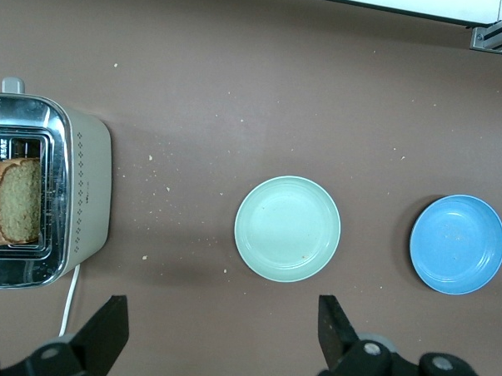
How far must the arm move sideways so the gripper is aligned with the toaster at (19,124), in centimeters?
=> 27.0 centimeters left
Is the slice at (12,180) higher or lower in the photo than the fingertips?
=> higher
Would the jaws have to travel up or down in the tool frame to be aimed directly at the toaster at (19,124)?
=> up
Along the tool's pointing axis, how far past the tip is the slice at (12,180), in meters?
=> ~0.214 meters
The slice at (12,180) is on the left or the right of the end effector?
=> left
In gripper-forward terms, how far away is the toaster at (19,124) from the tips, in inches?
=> ~9.5 inches
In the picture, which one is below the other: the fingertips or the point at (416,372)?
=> the point at (416,372)
